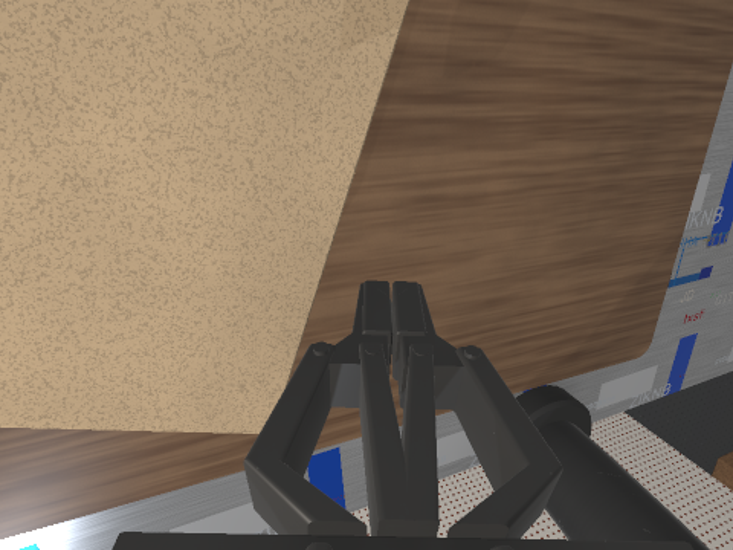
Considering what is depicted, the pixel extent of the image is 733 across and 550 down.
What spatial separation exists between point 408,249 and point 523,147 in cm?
8.7

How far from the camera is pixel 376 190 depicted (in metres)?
0.21

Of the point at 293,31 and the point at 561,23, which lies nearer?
the point at 293,31

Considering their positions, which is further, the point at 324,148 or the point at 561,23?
the point at 561,23

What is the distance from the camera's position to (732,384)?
68.48 inches

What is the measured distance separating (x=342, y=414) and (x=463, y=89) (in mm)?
199

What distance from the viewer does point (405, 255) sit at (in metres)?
0.23

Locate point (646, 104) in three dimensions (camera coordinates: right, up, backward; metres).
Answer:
(0.172, 0.105, -0.253)

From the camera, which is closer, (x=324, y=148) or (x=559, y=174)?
(x=324, y=148)

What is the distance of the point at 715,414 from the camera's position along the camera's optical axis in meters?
1.79

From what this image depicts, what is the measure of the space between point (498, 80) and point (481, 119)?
21 millimetres

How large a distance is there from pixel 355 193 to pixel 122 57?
11.7 centimetres

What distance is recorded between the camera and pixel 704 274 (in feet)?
1.11

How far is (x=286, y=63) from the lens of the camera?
0.12 m

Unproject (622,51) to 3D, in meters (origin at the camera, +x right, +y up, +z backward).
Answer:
(0.145, 0.127, -0.233)

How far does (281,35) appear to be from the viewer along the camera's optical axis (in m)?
0.12

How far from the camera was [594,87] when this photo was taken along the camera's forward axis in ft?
0.77

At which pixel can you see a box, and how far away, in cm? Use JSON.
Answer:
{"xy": [113, 203], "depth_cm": 12.0}
